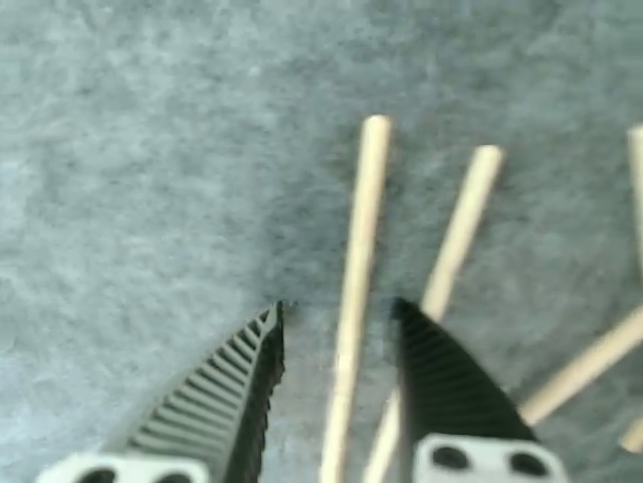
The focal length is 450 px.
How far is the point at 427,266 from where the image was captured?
112mm

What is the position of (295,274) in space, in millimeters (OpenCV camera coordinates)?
(-6, 8, 112)

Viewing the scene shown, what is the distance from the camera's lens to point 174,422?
0.279ft

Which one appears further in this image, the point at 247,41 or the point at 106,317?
the point at 106,317

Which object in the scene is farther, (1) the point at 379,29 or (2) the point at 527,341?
(2) the point at 527,341

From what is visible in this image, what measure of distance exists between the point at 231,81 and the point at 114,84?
0.079ft

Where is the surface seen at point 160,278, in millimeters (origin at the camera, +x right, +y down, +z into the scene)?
(-39, 9, 111)

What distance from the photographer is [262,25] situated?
90 mm

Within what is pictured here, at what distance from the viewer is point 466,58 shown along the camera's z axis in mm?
94

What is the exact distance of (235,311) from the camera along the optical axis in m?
0.115

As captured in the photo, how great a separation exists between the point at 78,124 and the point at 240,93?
3.5 cm

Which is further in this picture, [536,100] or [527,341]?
[527,341]

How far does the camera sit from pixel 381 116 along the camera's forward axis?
0.098 meters

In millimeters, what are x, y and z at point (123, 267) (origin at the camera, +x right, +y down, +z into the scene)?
(-47, 6, 110)

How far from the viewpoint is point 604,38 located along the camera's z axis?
0.093 m

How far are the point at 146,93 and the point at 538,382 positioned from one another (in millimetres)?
124

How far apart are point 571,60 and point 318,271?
0.233 ft

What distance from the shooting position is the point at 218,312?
11.5 centimetres

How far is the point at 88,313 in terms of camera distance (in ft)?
0.376

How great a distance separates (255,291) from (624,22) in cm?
9.9

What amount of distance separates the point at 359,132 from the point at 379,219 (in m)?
0.021
